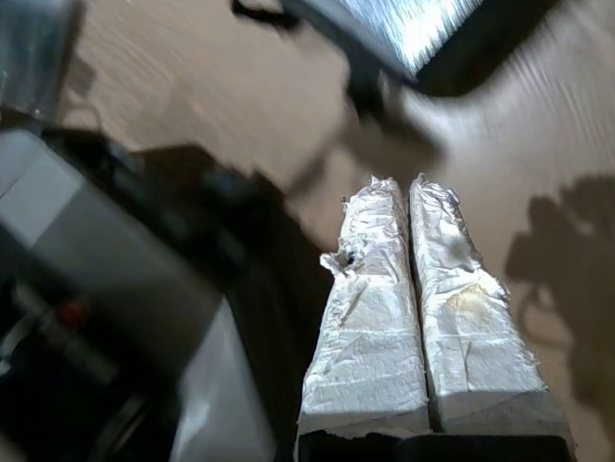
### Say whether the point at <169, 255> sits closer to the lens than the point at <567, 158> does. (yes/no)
Yes

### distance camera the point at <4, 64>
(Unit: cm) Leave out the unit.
73.5

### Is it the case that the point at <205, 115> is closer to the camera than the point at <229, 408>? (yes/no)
No

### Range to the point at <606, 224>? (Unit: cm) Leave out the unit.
50.8

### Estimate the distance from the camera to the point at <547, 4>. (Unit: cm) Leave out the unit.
49.7

